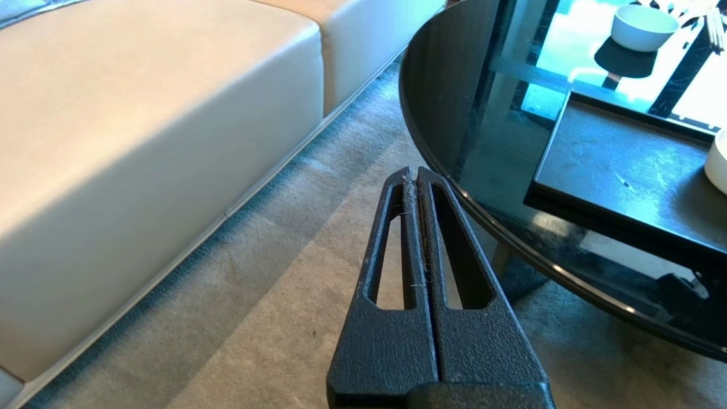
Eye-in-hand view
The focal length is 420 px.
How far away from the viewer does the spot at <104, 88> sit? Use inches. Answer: 26.7 inches.
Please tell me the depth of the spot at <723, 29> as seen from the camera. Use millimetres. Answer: 884 millimetres.
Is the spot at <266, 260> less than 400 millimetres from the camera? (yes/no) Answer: No.
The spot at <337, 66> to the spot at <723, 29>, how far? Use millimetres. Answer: 872 millimetres.
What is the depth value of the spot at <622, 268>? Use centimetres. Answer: 45.8 centimetres.
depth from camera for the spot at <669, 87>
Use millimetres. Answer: 725 millimetres.
